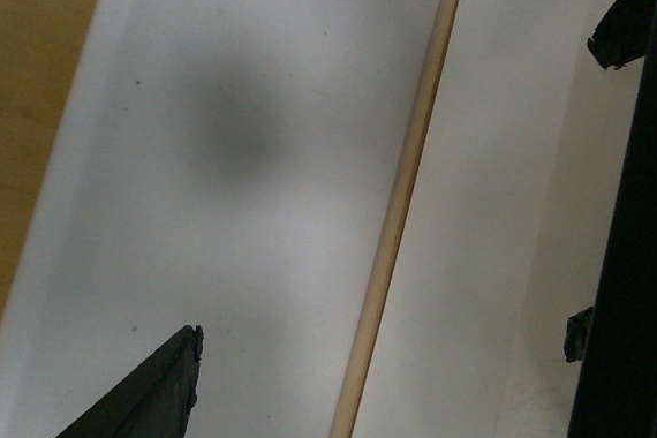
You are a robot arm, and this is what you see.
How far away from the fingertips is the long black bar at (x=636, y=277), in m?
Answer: The gap is 0.051 metres.
